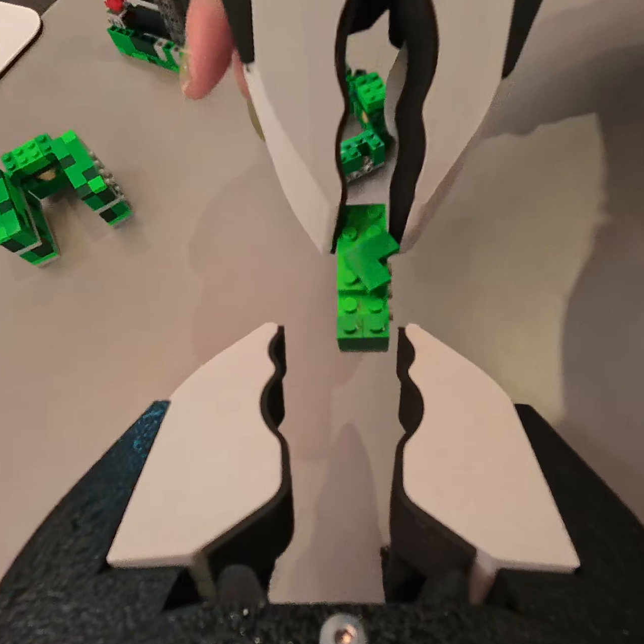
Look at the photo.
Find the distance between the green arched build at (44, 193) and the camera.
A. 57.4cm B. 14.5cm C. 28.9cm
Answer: C. 28.9cm
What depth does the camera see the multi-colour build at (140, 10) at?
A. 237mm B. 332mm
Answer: B. 332mm
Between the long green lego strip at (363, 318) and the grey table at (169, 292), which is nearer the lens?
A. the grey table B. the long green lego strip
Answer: B. the long green lego strip
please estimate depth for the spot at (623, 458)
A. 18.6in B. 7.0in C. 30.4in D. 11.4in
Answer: B. 7.0in
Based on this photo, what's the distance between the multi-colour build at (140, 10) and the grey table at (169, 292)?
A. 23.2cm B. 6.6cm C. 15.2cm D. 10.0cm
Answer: A. 23.2cm
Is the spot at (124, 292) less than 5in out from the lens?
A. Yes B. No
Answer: B. No
